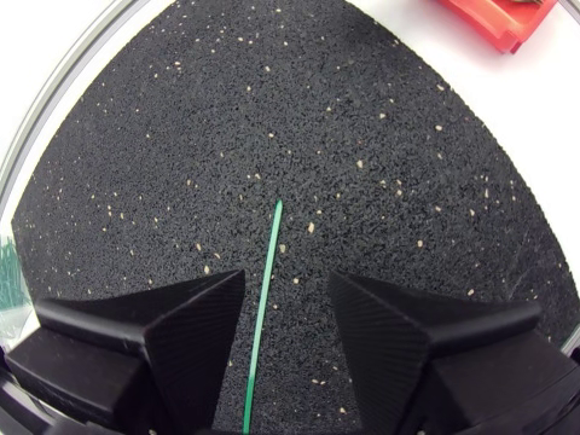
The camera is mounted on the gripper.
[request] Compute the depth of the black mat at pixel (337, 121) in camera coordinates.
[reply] 200 mm
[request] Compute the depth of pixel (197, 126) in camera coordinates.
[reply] 224 mm
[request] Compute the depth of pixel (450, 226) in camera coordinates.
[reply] 179 mm
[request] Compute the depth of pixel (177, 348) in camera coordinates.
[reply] 65 mm
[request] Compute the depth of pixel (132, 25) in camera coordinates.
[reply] 279 mm
